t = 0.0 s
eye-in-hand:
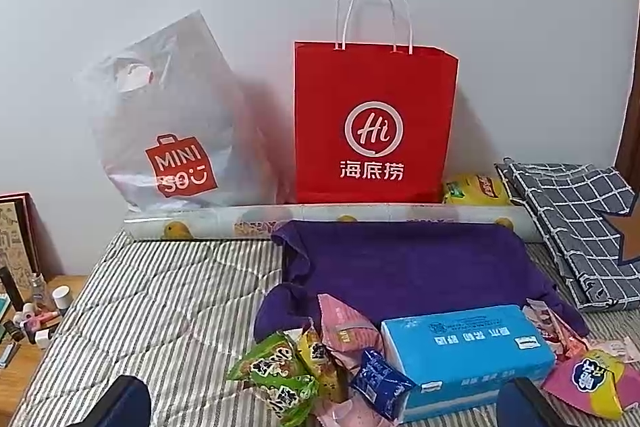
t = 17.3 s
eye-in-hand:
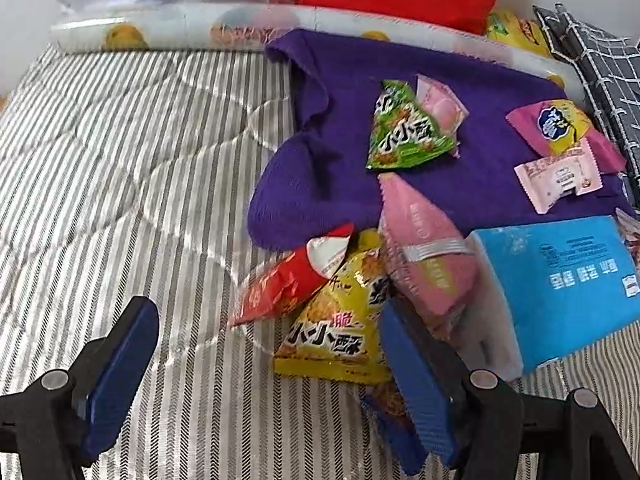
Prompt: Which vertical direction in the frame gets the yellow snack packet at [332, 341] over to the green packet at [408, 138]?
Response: Up.

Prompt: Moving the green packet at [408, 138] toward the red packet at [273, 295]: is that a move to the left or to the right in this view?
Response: Left.

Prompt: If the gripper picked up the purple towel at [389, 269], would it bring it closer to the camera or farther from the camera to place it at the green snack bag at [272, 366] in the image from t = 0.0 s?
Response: Closer.

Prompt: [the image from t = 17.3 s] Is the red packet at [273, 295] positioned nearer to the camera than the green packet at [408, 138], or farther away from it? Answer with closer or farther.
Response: Closer.

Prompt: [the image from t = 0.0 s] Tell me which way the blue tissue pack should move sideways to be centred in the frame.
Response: Left.

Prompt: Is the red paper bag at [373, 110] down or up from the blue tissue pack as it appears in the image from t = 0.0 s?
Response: Up.

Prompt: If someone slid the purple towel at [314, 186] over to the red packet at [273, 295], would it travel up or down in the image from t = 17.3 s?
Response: Down.

